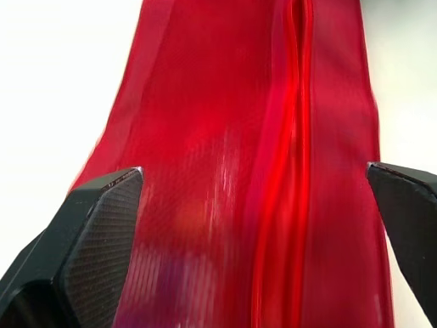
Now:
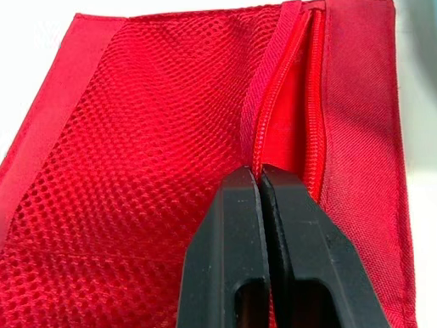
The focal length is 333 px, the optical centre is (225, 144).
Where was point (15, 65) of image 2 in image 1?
[92, 45]
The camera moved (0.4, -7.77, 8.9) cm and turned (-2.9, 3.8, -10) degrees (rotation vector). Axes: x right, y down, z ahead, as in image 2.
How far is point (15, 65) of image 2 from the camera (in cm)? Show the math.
Same point in image 1: (92, 45)
Lens distortion: small
Corrected for the turn = (92, 45) rotated by (2.9, -3.8, 10) degrees = (85, -1)
Parallax in x = 85 - 15 = 70 px
Pixels from centre = 85 - 225 = -140 px
Depth = (focal length * move right - pixels from centre * move ahead) / parallax = (333 * 0.4 - (-140) * 8.9) / 70 = (133.2 - (-1246)) / 70 = 1379.2 / 70 = 19.7 cm
